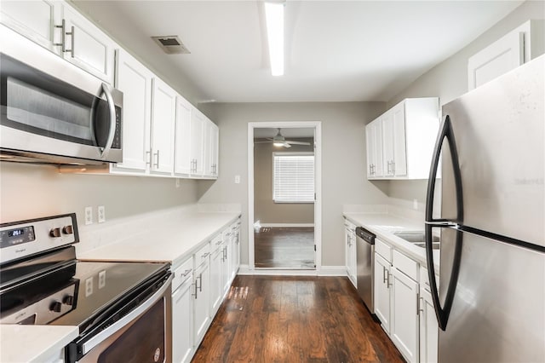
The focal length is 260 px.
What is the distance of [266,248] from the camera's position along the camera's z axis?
5410 millimetres

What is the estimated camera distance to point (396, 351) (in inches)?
85.4

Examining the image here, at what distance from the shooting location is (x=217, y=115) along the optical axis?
13.2 feet

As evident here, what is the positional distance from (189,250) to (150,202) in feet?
3.26

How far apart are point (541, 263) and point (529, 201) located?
18 cm

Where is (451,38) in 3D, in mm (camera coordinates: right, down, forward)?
(1479, -1177, 2160)

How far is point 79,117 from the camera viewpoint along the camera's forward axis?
1182 millimetres

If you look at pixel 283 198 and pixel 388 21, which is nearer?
pixel 388 21

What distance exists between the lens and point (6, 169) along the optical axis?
1.25 m

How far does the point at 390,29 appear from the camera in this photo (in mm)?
2033

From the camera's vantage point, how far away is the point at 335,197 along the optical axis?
13.0 ft

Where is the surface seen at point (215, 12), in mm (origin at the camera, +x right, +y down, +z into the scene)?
(-404, -1189, 1841)

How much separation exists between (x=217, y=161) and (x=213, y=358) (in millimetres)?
2509

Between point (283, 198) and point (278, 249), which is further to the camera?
point (283, 198)

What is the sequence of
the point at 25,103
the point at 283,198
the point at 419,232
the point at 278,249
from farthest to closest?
the point at 283,198 → the point at 278,249 → the point at 419,232 → the point at 25,103

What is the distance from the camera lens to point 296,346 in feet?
7.36

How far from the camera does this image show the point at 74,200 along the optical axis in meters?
1.63

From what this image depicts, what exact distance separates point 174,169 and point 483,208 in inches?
86.2

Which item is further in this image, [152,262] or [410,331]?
[410,331]

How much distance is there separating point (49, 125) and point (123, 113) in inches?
23.0

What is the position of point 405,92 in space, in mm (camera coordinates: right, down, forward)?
(1697, -1133, 3334)

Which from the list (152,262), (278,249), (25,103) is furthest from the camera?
(278,249)

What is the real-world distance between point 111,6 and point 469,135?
88.2 inches
